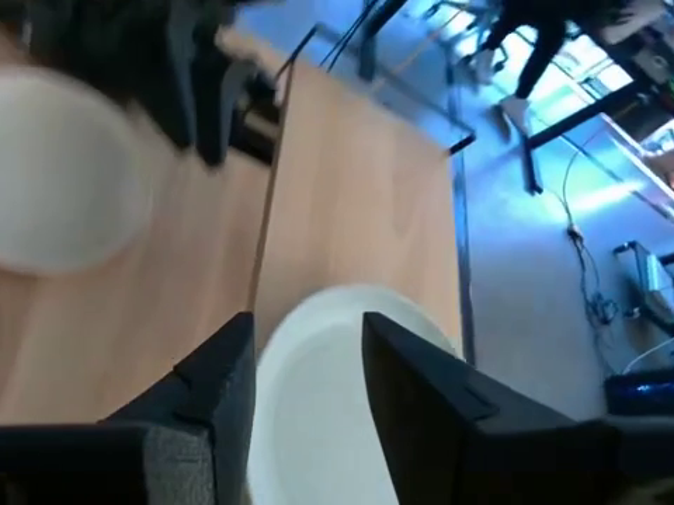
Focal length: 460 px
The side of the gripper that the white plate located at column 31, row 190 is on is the left.
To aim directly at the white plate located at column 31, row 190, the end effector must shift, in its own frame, down.
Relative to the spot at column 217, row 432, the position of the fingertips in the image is higher.
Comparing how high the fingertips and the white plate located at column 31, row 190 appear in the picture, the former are lower.
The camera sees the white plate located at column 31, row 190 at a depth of 38.5 cm.
